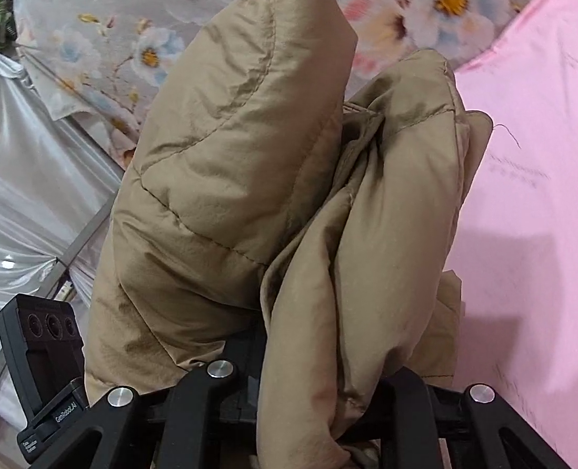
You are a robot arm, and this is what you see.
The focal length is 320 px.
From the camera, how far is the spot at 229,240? 9.4cm
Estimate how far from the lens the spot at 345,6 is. 47.7cm
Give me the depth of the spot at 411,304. 7.6cm
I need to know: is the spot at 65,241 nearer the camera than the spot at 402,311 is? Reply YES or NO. NO
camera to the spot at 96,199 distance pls 79.5cm
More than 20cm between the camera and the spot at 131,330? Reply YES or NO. NO
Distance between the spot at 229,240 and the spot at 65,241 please 84.0cm
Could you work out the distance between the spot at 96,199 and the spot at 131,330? 85.9cm
